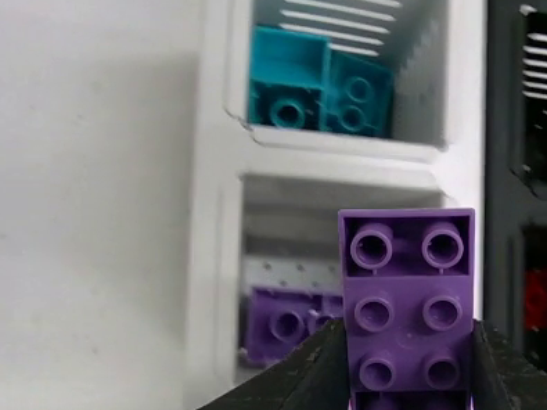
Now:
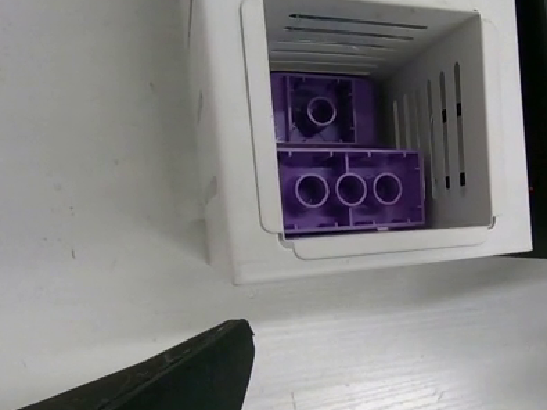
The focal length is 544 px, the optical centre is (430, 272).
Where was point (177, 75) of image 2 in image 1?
hidden
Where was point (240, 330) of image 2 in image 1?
on the gripper
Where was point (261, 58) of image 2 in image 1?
[230, 222]
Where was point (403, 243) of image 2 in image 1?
hidden
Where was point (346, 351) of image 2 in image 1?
out of view
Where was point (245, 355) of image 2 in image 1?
on the gripper
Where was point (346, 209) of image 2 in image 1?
hidden
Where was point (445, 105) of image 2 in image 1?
hidden
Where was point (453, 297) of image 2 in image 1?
out of view
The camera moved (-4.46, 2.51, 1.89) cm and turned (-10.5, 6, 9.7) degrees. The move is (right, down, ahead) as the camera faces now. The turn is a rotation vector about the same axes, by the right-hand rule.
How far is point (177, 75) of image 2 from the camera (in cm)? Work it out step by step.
In image 1: hidden, so can't triangulate
Estimated depth ~ 26.4 cm
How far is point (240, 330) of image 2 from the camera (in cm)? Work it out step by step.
In image 1: it moves with the camera, so can't triangulate
Estimated depth ~ 14.6 cm
